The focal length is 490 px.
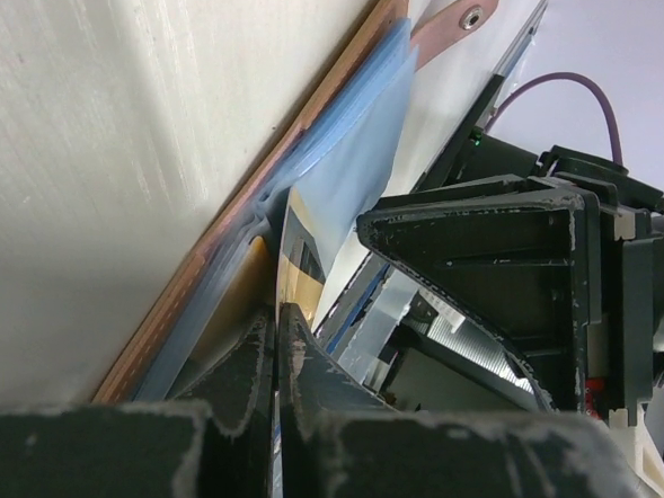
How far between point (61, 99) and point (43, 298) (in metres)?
0.033

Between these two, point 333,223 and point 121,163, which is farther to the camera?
point 333,223

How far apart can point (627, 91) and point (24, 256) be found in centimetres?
74.0

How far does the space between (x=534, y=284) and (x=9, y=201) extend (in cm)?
18.7

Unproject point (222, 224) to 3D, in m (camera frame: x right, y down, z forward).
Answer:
(-0.026, -0.006, 0.115)

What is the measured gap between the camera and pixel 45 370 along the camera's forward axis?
3.25 inches

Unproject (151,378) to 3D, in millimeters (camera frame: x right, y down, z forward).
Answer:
(-42, 30, 110)

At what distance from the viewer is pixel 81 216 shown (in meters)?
0.073

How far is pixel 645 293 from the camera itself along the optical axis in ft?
0.614

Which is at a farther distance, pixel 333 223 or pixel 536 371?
pixel 536 371

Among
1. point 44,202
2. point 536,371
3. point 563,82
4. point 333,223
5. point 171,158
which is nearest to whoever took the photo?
point 44,202

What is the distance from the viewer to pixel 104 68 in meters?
0.064

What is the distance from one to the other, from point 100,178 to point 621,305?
185 mm

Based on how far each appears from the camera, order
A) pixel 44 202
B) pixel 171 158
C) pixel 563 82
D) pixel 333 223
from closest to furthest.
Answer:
1. pixel 44 202
2. pixel 171 158
3. pixel 333 223
4. pixel 563 82

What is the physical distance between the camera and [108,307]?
0.091 m

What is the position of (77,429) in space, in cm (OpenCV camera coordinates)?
(-1.7, 1.2, 3.1)

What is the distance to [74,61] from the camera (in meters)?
0.060

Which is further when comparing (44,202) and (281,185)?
(281,185)

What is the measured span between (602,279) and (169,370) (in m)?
0.161

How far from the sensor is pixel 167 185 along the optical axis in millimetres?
90

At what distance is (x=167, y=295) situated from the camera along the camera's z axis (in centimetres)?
10.7

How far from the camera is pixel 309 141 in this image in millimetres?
129
